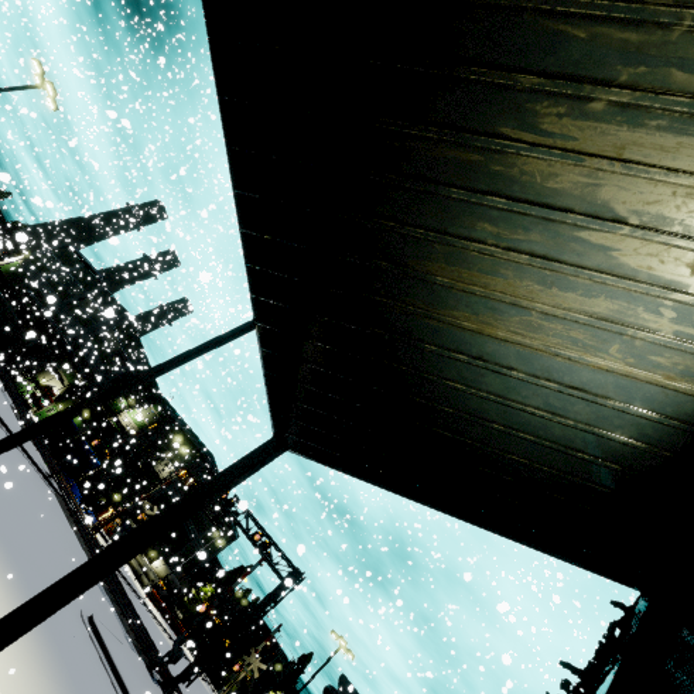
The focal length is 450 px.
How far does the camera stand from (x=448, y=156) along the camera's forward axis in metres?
3.86

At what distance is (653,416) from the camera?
14.8 ft

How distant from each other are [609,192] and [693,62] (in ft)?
3.12

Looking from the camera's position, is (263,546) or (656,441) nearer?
(656,441)

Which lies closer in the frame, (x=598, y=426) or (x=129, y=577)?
(x=598, y=426)

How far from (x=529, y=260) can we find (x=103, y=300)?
239ft

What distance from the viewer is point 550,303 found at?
4269 mm

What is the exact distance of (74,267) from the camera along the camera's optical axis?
73.0 metres

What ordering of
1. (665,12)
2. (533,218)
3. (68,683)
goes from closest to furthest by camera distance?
(665,12), (533,218), (68,683)

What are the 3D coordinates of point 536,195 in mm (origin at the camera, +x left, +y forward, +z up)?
(-1646, 3727, 1305)

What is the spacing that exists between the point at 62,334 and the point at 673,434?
67.7m

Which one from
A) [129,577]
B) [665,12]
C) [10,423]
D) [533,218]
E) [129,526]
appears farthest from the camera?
[129,526]

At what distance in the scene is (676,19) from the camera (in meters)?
2.68

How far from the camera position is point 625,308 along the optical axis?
3966 millimetres

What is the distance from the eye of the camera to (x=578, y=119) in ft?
10.7

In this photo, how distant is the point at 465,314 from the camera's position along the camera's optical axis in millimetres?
4799

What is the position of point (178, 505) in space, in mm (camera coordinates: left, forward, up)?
(2520, 7252, -2415)

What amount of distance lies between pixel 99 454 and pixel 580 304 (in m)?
38.3

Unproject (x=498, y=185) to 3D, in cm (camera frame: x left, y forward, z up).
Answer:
(-134, 382, 141)

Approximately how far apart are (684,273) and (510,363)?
6.18ft

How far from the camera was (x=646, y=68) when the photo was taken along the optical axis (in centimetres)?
289

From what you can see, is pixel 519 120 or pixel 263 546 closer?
pixel 519 120

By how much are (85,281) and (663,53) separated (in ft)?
260
